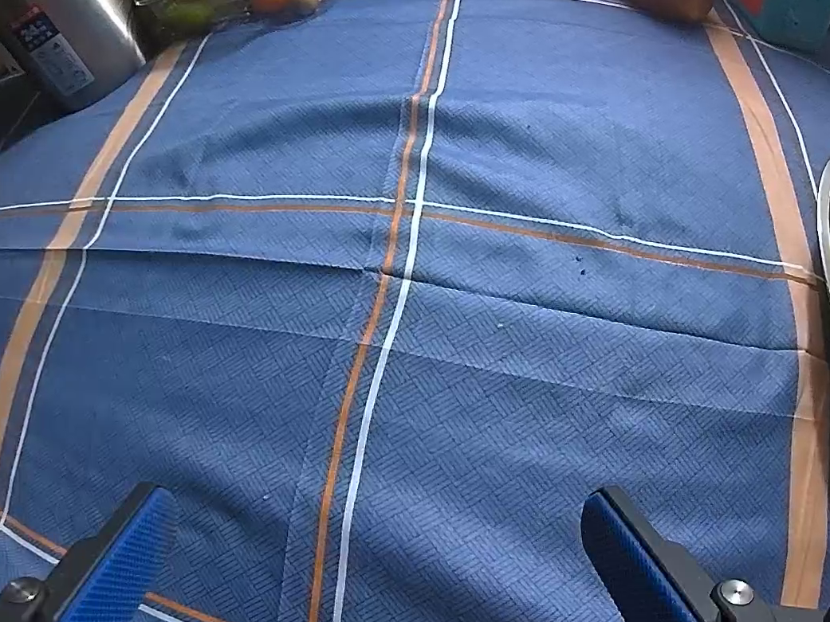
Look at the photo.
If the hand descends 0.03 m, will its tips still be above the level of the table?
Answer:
yes
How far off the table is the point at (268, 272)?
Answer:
~0.000 m
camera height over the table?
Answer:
~0.191 m
